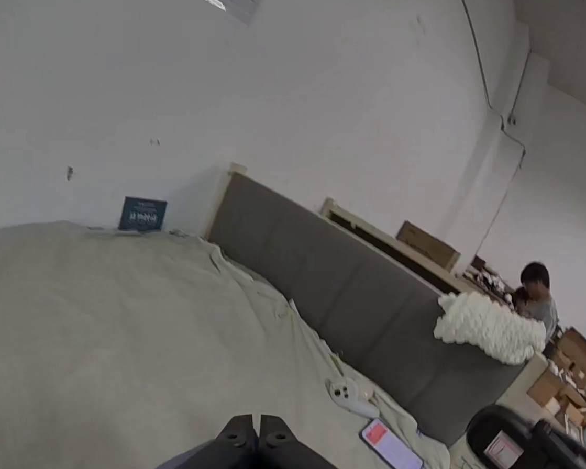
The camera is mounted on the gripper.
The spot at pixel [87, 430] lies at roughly 28 cm from the camera.
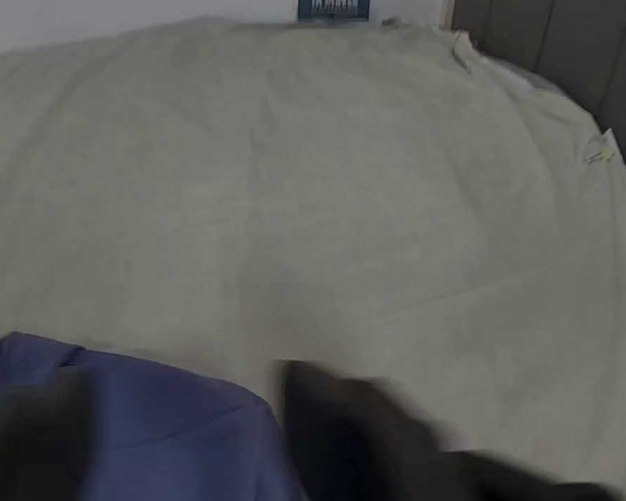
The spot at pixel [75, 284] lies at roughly 27 cm from the camera.
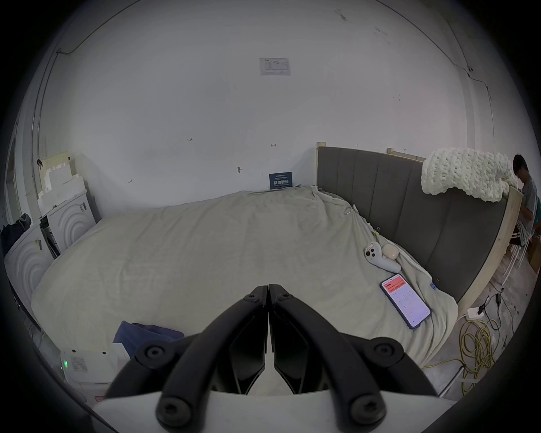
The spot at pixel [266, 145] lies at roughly 111 cm from the camera.
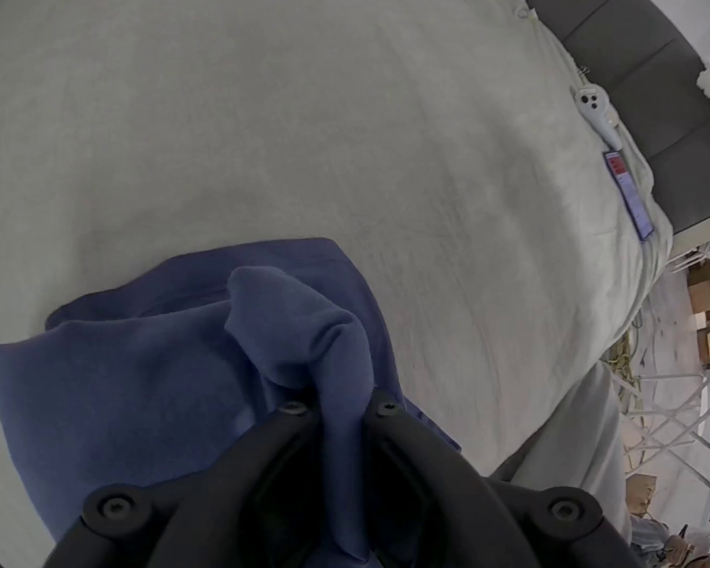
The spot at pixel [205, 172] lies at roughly 15 cm from the camera.
